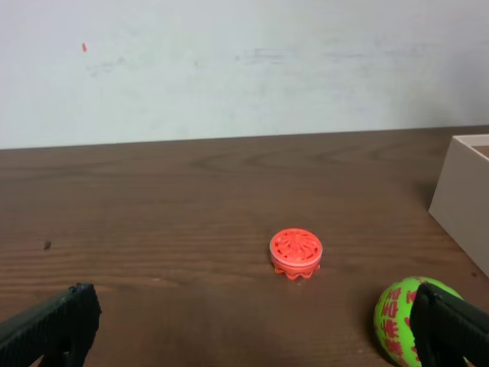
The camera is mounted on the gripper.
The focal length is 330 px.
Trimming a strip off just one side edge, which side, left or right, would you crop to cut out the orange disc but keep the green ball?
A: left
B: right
A
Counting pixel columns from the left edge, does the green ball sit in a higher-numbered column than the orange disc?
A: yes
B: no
A
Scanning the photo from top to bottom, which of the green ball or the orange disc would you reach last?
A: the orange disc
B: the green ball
B
